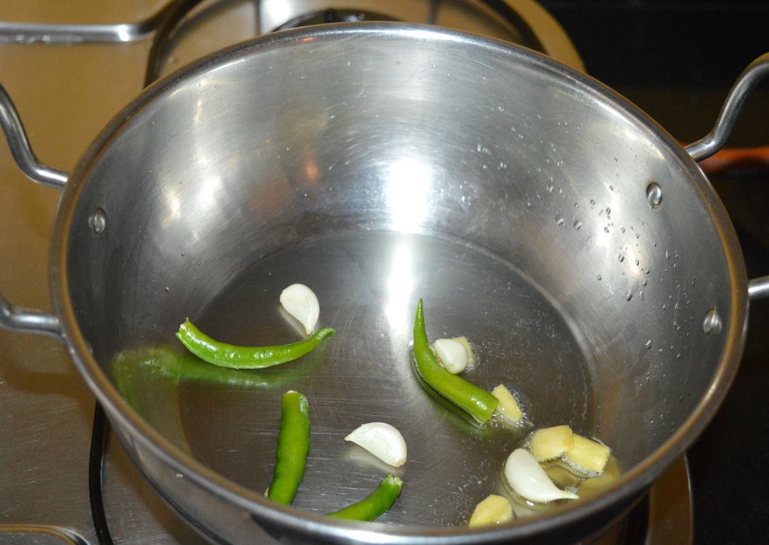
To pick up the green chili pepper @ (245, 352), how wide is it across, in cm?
roughly 0.8 centimetres
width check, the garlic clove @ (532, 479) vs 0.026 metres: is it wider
no
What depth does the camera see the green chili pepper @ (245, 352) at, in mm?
roughly 438 millimetres
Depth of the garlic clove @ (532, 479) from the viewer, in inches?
roughly 15.9 inches
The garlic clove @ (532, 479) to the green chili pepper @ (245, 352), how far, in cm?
roughly 12.5 centimetres
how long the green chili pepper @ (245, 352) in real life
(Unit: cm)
roughly 6.3 centimetres
